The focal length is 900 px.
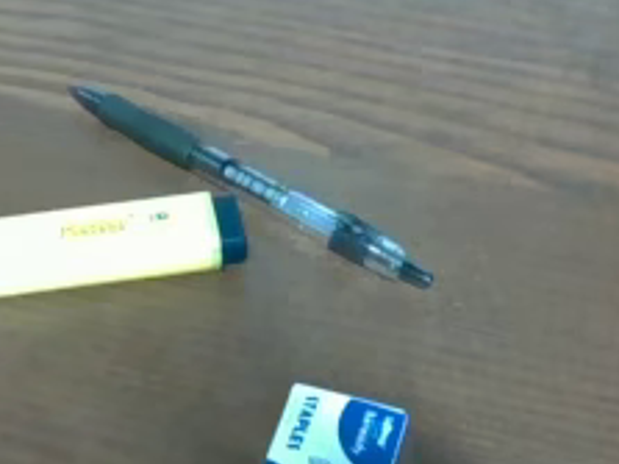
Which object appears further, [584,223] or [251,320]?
[584,223]

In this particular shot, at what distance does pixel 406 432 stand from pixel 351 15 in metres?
0.191

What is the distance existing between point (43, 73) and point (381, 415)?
19.0 centimetres

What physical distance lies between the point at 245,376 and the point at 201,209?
0.053 meters

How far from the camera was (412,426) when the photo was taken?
0.799ft

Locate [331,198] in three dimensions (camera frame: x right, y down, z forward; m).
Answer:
(0.007, -0.011, 0.300)

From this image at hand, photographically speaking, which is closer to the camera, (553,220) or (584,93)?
(553,220)

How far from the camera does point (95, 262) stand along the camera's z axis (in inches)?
10.24

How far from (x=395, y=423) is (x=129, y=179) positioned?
128 mm

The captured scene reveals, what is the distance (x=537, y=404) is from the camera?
0.826 feet

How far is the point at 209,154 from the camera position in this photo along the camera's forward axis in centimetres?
30.2

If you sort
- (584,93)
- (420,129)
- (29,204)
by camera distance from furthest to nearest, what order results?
1. (584,93)
2. (420,129)
3. (29,204)

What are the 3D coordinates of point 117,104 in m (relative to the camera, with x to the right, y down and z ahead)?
(-0.067, -0.044, 0.315)

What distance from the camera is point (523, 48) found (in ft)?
1.193

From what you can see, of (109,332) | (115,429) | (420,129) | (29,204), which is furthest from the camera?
(420,129)

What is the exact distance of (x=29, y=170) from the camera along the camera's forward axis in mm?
298

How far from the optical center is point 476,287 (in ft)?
0.913

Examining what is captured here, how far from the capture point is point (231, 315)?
265mm

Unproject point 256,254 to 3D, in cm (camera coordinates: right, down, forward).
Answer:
(-1.7, 0.7, 28.0)

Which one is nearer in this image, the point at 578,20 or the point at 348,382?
the point at 348,382

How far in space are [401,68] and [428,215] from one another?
0.076 metres

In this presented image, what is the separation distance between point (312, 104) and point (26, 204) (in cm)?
10.8

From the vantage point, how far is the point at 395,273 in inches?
10.93
